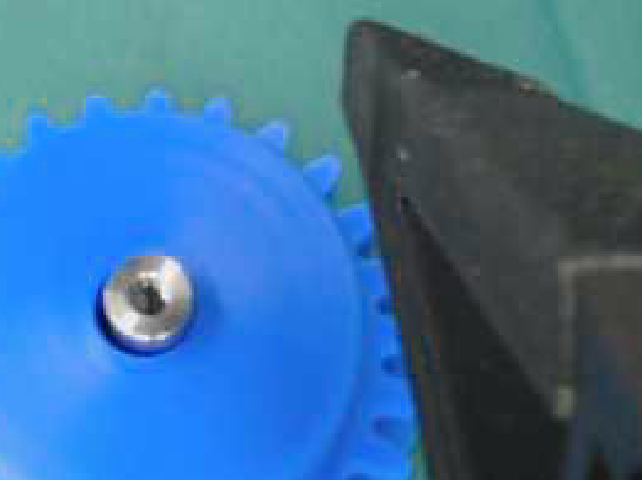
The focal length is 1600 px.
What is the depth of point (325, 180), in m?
0.23
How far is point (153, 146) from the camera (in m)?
0.23
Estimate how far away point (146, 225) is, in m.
0.22
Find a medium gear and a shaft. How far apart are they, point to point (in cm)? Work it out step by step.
Medium gear: at (151, 360), depth ≈ 21.0 cm
Shaft: at (146, 296), depth ≈ 21.3 cm
Difference across the image ≈ 0.8 cm
Depth difference = 21.3 − 21.0 = 0.3 cm
Distance = √(difference across the image² + depth difference²) = √(0.8² + 0.3²) = 0.9 cm
